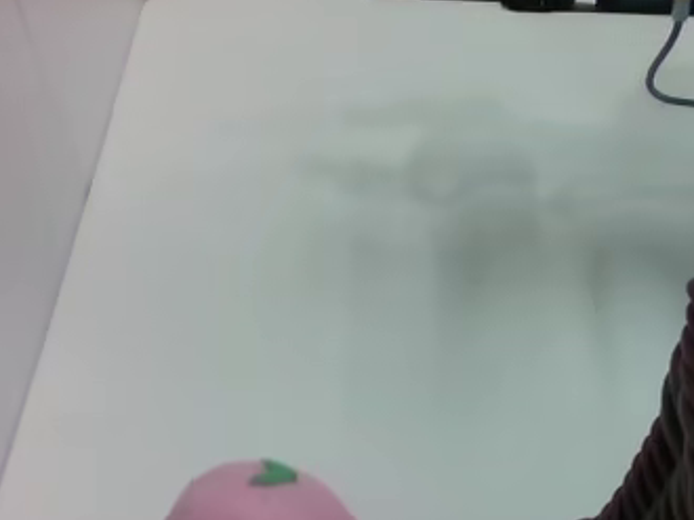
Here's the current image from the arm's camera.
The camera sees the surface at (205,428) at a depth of 495 millimeters.
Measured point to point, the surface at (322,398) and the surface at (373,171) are 149 millimeters apart.
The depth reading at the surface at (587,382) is 490 millimeters.
